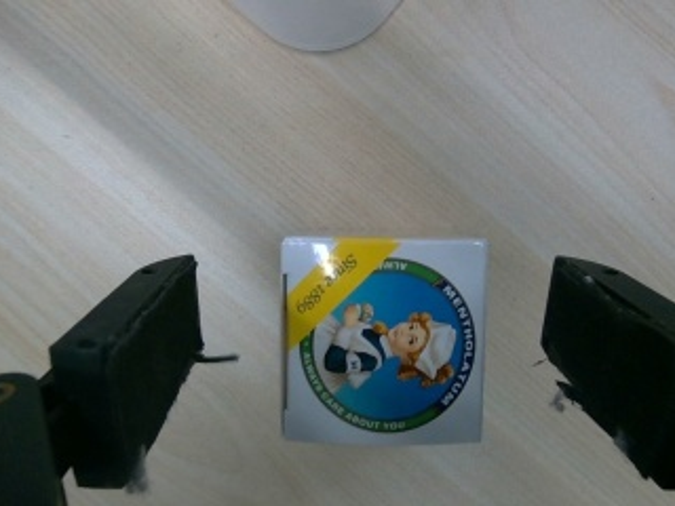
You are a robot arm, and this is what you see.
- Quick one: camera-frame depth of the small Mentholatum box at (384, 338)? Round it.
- 4 in.
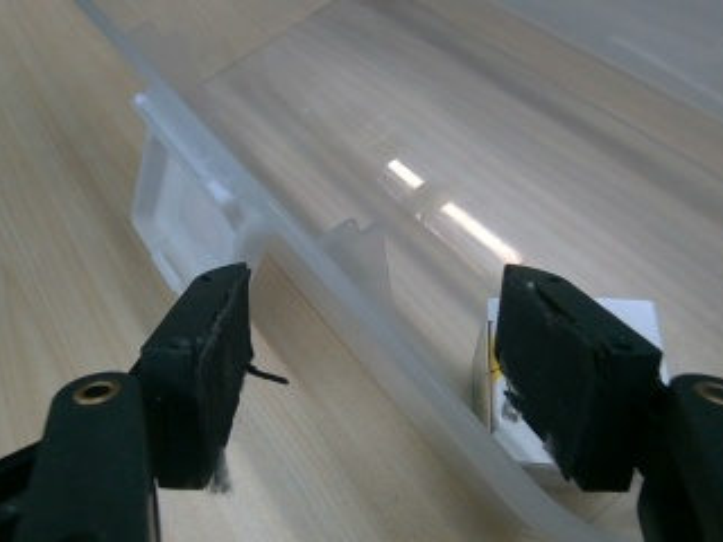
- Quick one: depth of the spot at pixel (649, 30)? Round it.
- 11 in.
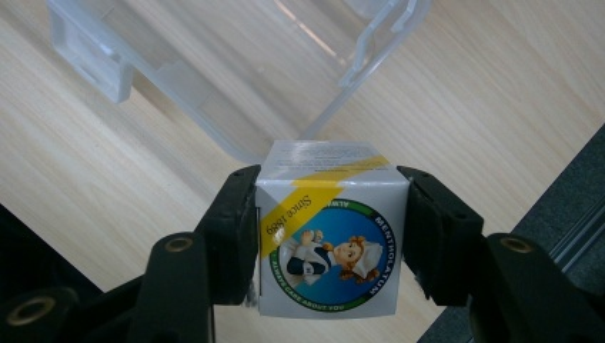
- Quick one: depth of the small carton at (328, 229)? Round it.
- 3 in.
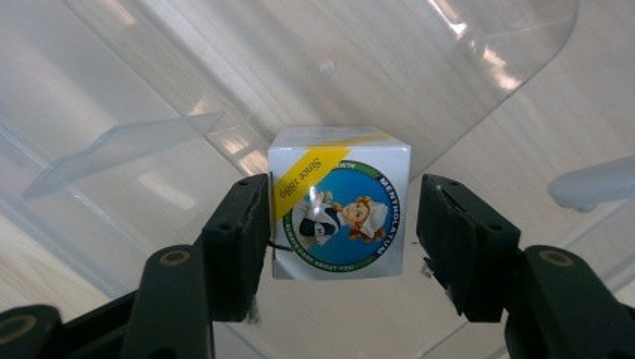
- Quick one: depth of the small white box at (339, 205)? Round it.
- 3 in.
